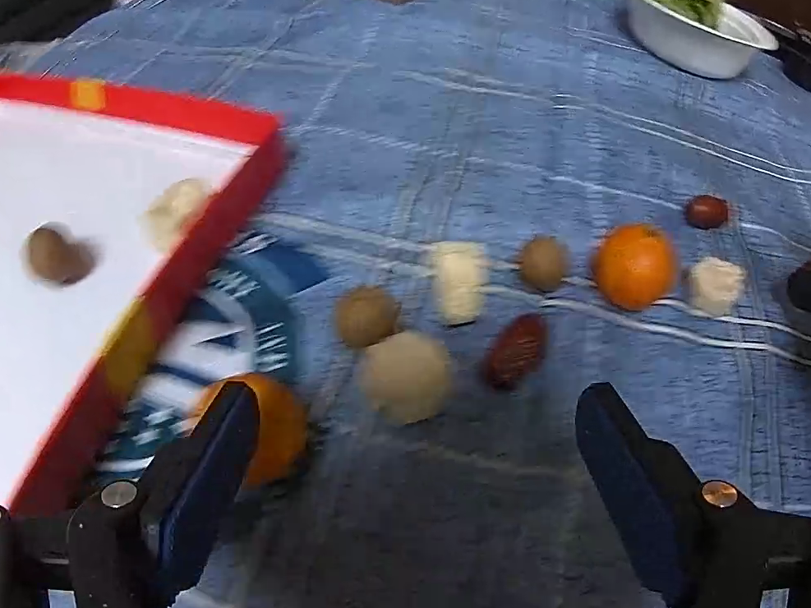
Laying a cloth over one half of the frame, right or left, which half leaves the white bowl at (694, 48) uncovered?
left
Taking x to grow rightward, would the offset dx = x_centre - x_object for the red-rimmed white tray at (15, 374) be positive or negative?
positive
